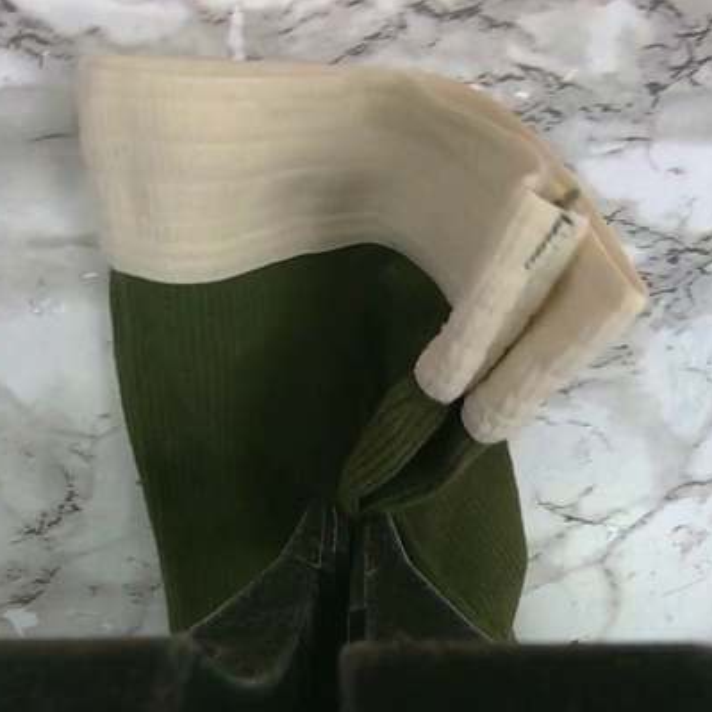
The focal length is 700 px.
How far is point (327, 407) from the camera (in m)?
0.164
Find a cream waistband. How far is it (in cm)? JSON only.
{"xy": [232, 168], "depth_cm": 13.1}
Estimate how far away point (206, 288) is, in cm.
14.6
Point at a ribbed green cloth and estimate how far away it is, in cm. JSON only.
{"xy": [273, 398], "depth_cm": 16.1}
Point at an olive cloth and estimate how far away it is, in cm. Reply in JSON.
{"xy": [364, 270], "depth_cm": 15.4}
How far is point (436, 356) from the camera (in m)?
0.116
